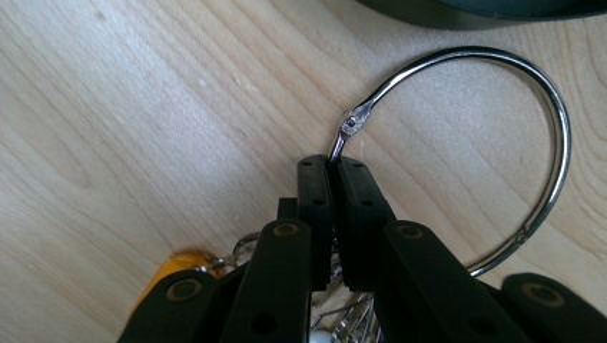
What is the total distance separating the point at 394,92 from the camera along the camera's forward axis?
0.326 ft

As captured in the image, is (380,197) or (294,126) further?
(294,126)

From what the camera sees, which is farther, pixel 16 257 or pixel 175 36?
pixel 16 257

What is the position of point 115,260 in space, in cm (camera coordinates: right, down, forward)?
(-7.0, 3.3, 11.5)

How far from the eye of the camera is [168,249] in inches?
4.50

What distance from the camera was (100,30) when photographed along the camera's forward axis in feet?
0.292

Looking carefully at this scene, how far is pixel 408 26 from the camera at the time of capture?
93mm

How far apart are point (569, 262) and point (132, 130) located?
17.4 centimetres

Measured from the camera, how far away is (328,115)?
101mm

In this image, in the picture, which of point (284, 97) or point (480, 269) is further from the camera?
point (480, 269)

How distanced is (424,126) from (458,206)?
35 millimetres

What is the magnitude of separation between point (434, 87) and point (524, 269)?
8.7cm

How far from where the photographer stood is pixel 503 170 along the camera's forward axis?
111 millimetres

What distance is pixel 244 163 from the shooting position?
105 mm

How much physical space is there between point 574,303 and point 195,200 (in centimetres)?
10.2

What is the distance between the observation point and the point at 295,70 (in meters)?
0.096

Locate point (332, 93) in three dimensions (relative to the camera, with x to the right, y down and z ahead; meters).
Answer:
(0.009, -0.025, 0.099)
